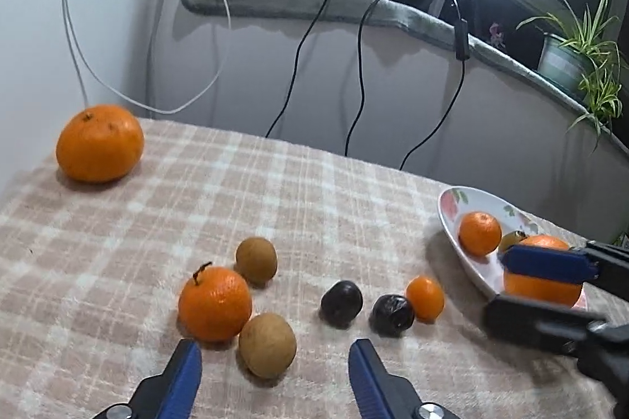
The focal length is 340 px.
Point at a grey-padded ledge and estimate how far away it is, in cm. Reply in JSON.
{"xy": [282, 0], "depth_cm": 37.3}
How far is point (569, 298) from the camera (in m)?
0.185
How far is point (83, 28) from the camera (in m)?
0.245
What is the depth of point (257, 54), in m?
0.436
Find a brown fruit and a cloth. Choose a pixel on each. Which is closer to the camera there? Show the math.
Brown fruit: pixel (266, 344), depth ≈ 14.6 cm
Cloth: pixel (114, 251), depth ≈ 19.6 cm
Comparison: 14.6 < 19.6
Answer: brown fruit
